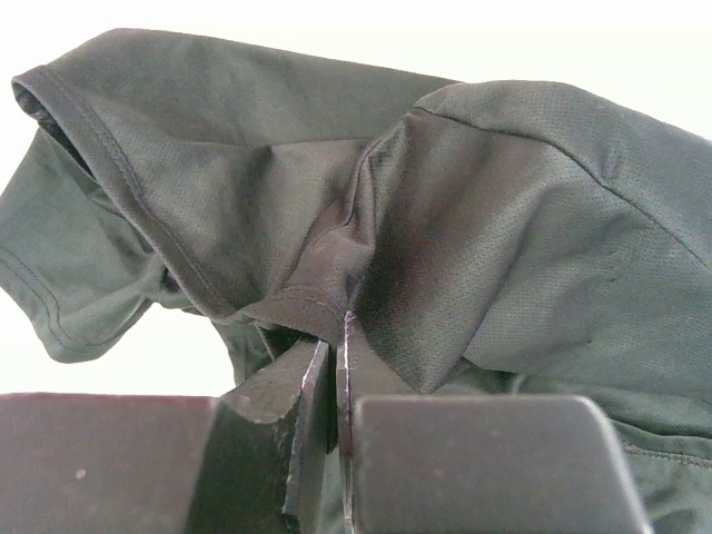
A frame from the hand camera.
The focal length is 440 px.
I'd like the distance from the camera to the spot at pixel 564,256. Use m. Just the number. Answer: 0.188
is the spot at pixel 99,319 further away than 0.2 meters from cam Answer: yes
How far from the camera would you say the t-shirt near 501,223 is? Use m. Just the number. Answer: 0.171
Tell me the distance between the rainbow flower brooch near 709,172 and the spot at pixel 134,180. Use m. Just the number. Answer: not in frame
